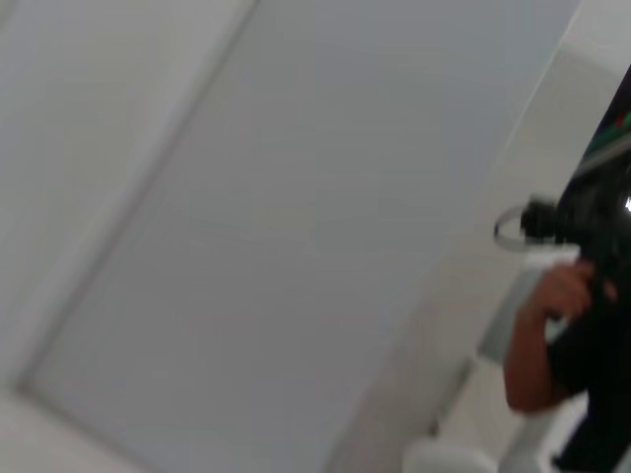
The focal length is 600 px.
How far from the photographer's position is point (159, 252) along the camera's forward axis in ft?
2.165

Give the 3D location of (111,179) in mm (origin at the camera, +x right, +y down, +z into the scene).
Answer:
(-207, -63, 636)

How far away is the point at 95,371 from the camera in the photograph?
66.6 centimetres

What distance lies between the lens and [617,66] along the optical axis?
3.664 ft

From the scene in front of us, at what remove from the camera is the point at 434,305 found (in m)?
1.118

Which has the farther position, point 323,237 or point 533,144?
point 533,144

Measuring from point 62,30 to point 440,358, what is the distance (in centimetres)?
87.9

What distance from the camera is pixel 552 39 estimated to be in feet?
2.140

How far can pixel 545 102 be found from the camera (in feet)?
3.645

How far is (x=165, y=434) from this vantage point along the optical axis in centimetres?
66.8

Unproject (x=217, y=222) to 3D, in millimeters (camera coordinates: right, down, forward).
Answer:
(-101, -19, 660)

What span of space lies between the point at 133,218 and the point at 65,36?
24.4cm

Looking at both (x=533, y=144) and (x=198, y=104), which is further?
(x=533, y=144)

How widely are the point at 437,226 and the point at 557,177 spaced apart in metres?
0.560

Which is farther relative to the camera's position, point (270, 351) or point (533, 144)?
point (533, 144)

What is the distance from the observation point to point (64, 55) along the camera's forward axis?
0.461 m

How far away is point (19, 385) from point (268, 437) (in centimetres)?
28.4

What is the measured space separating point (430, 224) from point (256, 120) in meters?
0.222

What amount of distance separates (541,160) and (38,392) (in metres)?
0.905

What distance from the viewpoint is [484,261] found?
1117 millimetres

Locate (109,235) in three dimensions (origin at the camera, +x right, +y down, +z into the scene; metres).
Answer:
(-0.217, -0.004, 0.660)
